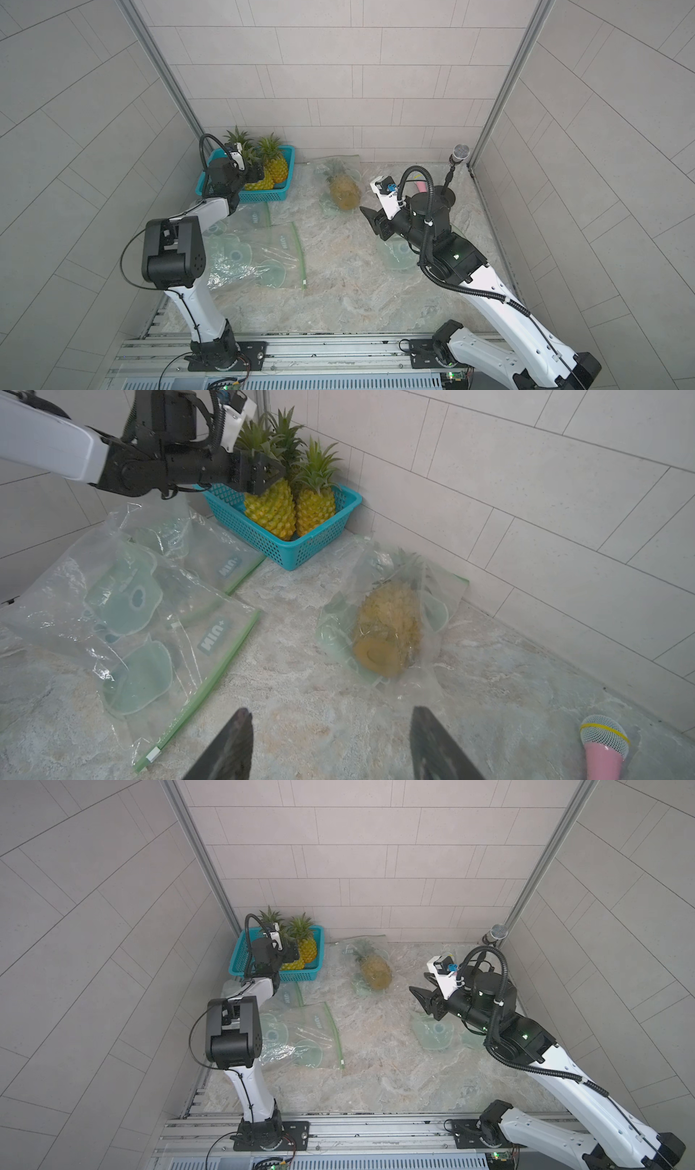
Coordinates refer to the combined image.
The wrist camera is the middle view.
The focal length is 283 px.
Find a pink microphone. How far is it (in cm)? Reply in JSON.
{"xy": [600, 749], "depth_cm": 39.0}
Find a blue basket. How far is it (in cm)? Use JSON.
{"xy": [302, 549], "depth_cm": 59.7}
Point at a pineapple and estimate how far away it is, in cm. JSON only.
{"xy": [270, 504], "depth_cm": 58.1}
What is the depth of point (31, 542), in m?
0.577
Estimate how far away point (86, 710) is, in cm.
41.8
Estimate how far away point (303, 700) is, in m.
0.449
